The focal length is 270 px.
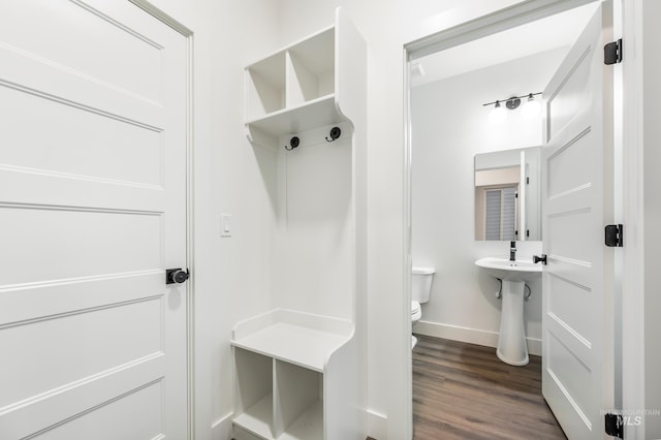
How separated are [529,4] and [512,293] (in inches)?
81.5

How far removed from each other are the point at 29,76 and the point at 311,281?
142cm

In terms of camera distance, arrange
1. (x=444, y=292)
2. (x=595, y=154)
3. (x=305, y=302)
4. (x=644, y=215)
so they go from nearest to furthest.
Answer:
(x=644, y=215), (x=595, y=154), (x=305, y=302), (x=444, y=292)

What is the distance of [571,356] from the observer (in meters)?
1.40

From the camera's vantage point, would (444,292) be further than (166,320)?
Yes

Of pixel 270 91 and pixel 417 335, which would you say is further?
pixel 417 335

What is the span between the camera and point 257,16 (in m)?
1.64

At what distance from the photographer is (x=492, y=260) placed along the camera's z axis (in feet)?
8.24

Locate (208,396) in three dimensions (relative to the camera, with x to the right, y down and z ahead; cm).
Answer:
(-60, 87, 132)

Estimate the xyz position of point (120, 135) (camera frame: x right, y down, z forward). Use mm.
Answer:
(-836, -335, 1065)

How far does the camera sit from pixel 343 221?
61.0 inches

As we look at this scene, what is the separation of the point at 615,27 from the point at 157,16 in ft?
6.44

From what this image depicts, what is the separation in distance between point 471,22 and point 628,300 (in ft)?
4.42

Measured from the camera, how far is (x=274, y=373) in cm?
131

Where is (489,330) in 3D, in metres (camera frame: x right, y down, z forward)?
(1.54, 1.07, 2.60)

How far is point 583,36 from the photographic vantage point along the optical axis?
130 cm

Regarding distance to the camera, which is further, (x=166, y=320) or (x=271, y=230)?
(x=271, y=230)

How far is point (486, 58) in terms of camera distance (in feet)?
8.18

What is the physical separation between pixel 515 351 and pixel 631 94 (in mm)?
2083

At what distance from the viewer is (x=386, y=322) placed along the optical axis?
1.43 m

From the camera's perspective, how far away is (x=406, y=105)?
1419 mm

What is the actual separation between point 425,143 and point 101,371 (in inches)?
119

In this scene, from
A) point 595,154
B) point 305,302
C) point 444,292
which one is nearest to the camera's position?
point 595,154
